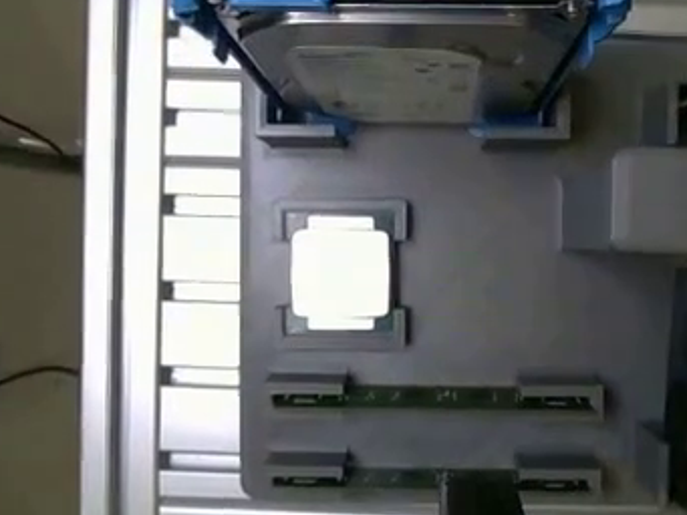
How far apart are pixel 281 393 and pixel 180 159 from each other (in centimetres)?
12.0

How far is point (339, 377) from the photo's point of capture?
1.150 feet

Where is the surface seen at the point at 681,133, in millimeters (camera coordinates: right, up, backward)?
(135, 50, -307)

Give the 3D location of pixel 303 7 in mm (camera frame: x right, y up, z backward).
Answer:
(-10, 63, -202)

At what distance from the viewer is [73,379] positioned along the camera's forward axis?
49.11 inches

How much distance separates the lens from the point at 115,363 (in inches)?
14.96

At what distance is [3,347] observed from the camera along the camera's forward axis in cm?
125.7

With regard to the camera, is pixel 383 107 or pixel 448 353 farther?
pixel 448 353

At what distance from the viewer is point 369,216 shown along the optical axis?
34.4 cm

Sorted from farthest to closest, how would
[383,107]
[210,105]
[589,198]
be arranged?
1. [210,105]
2. [383,107]
3. [589,198]

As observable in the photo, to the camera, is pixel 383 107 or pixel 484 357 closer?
pixel 383 107

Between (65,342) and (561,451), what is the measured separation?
1039 millimetres

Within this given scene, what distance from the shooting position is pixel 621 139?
13.48 inches

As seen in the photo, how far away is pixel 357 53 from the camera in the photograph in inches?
9.35

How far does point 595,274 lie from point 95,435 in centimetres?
24.1

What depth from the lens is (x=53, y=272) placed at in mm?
1245

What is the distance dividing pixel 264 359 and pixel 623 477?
0.559ft

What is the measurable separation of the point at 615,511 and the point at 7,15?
3.968 feet

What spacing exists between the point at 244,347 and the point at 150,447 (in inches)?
2.66

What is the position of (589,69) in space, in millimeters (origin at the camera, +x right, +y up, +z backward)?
(109, 83, -344)

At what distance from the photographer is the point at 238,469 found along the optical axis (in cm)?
37.4

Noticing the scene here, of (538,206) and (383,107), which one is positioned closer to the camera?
(383,107)

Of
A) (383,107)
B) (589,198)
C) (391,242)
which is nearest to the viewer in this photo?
(589,198)
